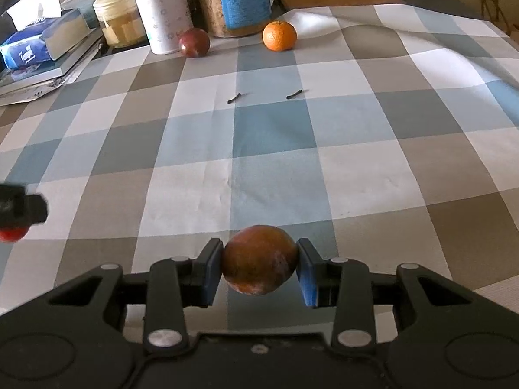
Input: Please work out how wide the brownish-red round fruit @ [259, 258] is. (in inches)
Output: 1.2 in
